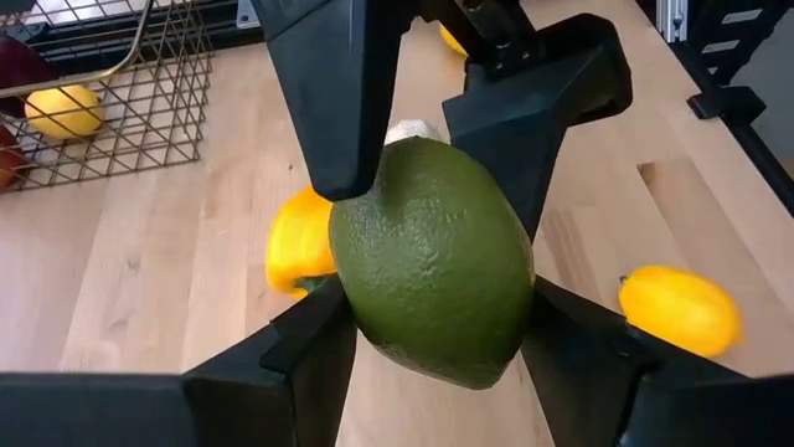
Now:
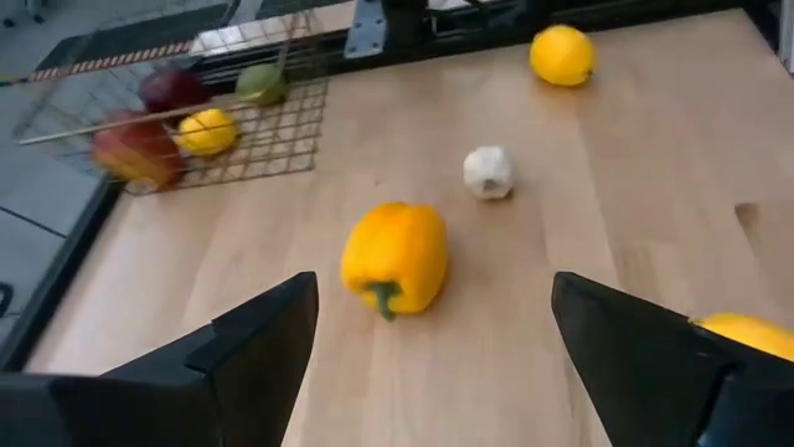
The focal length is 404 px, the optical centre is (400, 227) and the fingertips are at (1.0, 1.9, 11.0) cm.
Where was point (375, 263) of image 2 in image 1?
[307, 257]
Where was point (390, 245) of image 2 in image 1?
[319, 235]
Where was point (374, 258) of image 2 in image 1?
[305, 252]
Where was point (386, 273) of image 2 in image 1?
[320, 267]
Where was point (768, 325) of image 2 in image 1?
[679, 271]
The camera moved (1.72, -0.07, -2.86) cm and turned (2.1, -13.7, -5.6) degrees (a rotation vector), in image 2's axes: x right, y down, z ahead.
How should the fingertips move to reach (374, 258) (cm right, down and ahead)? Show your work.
Match in image 1: (305, 252)
Lens distortion: small
Without the rotation = (305, 252) rotated by (-2.1, 13.7, 5.6) degrees = (400, 262)
Disparity in x = 400 - 374 = 26 px
Pixels from centre = 400 - 400 = 0 px
Depth = (focal length * move right - pixels from centre * move ahead) / disparity = (404 * 1.72 - 0 * (-2.86)) / 26 = (694.88 - 0) / 26 = 694.88 / 26 = 26.7 cm
Right of the camera = (x - centre x) * depth / focal length = (374 - 400) * 26.7 / 404 = -1.7 cm
Down from the camera = (y - centre y) * depth / focal length = (258 - 227) * 26.7 / 404 = 2.0 cm
Offset = (right, down, depth) - fingertips = (-1.7, 2.0, 26.7) - (1.0, 1.9, 11.0) = (-2.7, 0.1, 15.7) cm
Between the fingers? no
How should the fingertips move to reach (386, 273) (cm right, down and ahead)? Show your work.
Match in image 1: (320, 267)
Lens distortion: small
Without the rotation = (320, 267) rotated by (-2.1, 13.7, 5.6) degrees = (413, 278)
Disparity in x = 413 - 386 = 27 px
Pixels from centre = 413 - 400 = 13 px
Depth = (focal length * move right - pixels from centre * move ahead) / disparity = (404 * 1.72 - 13 * (-2.86)) / 27 = (694.88 - (-37.18)) / 27 = 732.06 / 27 = 27.1 cm
Right of the camera = (x - centre x) * depth / focal length = (386 - 400) * 27.1 / 404 = -0.9 cm
Down from the camera = (y - centre y) * depth / focal length = (273 - 227) * 27.1 / 404 = 3.1 cm
Offset = (right, down, depth) - fingertips = (-0.9, 3.1, 27.1) - (1.0, 1.9, 11.0) = (-1.9, 1.2, 16.1) cm
Between the fingers? no
